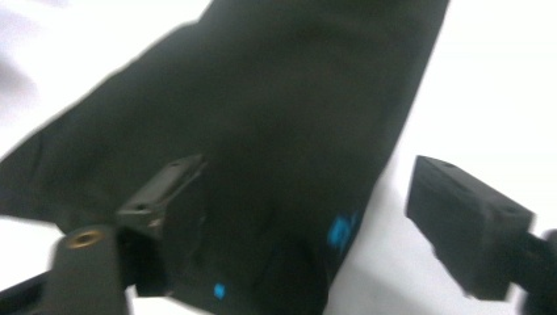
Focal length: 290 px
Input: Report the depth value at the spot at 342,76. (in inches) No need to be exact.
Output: 7 in
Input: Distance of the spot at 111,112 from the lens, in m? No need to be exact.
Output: 0.18 m
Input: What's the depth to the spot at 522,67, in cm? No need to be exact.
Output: 19 cm
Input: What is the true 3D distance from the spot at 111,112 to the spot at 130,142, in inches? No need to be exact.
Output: 1 in
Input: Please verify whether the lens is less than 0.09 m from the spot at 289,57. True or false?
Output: false
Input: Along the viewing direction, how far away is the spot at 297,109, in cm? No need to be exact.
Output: 18 cm
